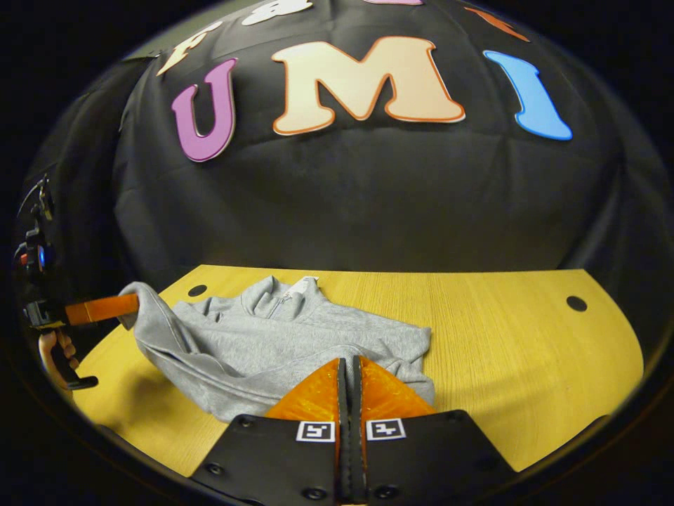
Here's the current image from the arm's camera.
How far is pixel (313, 161) away from pixel (288, 420)?
A: 440 millimeters B: 220 millimeters

A

Length of the straight line joining pixel (376, 249) and pixel (233, 248)?
A: 262 millimeters B: 794 millimeters C: 549 millimeters D: 380 millimeters

D

Is pixel (295, 329) at a shallower depth than pixel (376, 249)?
A: No B: Yes

B

What distance is pixel (313, 161) from the camera at?
A: 892 millimeters B: 185 millimeters C: 84 millimeters D: 406 millimeters

D

